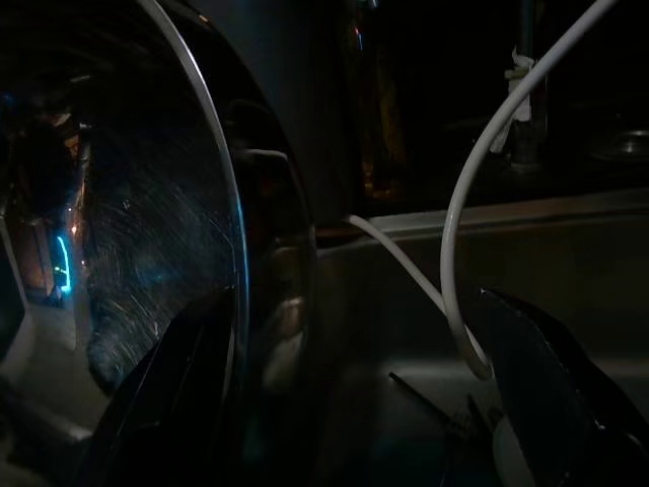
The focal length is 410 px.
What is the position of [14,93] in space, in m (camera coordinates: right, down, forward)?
(-0.117, -0.053, 0.154)

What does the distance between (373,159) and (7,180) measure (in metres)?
0.359

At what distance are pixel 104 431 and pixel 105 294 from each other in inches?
4.82

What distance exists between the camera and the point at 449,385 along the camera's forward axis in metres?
0.505

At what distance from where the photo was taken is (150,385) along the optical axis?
6.8cm

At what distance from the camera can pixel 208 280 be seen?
5.76 inches

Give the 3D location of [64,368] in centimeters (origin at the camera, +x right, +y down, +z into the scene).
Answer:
(-10.8, 5.5, 16.8)

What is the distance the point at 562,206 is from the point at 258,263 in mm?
421

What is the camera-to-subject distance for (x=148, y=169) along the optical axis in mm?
152

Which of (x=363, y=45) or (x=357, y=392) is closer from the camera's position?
(x=363, y=45)

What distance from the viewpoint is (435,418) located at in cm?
47.1

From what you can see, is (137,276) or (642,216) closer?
(137,276)

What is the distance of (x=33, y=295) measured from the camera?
172 mm

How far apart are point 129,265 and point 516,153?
418mm

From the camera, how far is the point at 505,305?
9.3 cm

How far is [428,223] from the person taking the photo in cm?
45.5

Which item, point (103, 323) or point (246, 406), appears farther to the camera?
point (103, 323)

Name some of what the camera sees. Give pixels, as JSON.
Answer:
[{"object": "white cable", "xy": [456, 205]}]
